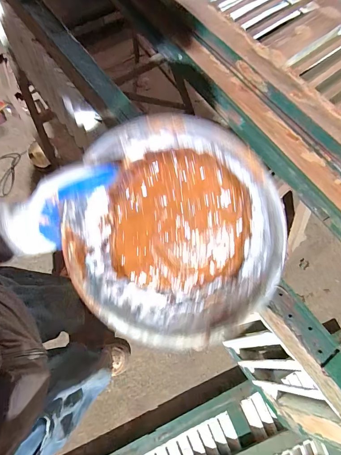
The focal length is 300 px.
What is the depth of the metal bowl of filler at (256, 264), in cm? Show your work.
Opposite edges: (173, 112), (173, 350)
Actual size ~ 24.9 cm
Apparent size = 350 - 112 = 238 px
Depth = focal length * actual size / apparent size = 300 * 24.9 / 238 = 31.4 cm
